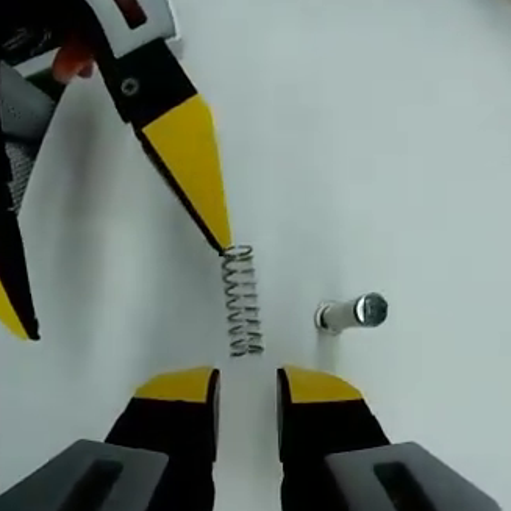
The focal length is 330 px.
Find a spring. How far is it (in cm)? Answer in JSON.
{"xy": [239, 258], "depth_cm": 16.3}
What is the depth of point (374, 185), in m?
0.18
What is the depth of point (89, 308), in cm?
15.8
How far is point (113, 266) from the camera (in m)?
0.17
